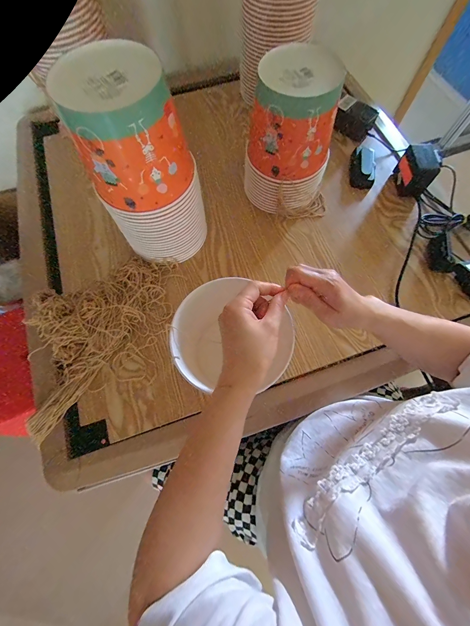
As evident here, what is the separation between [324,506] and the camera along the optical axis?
0.26 metres

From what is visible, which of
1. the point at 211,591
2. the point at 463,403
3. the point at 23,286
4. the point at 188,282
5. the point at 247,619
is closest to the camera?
the point at 247,619

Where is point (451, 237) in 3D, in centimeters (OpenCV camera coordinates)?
(44.0, -15.3, 52.5)

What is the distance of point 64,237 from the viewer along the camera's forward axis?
55.5cm

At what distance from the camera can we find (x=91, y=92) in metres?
0.29

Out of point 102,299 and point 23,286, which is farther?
point 23,286

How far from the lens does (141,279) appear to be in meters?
0.50

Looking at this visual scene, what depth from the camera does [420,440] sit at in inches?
10.53

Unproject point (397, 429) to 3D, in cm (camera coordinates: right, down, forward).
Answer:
(18.4, 13.2, 29.4)

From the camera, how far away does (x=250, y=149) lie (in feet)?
1.59

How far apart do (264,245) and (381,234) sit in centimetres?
24.9

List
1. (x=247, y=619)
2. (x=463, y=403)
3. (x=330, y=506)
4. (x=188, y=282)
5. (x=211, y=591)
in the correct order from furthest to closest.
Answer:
(x=188, y=282), (x=463, y=403), (x=330, y=506), (x=211, y=591), (x=247, y=619)

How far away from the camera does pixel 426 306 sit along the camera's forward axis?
0.50 m

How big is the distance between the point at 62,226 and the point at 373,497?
70.0cm

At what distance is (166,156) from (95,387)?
38.0 centimetres

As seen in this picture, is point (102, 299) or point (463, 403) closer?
point (463, 403)

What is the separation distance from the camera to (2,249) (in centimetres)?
88.3

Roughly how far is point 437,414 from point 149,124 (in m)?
0.45

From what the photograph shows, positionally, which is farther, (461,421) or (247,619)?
(461,421)

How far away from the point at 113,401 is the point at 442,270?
2.164 ft

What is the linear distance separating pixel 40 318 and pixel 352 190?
68.5 cm

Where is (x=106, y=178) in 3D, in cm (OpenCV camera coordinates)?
(-17.0, -17.8, 34.2)

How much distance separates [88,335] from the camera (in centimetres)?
44.9
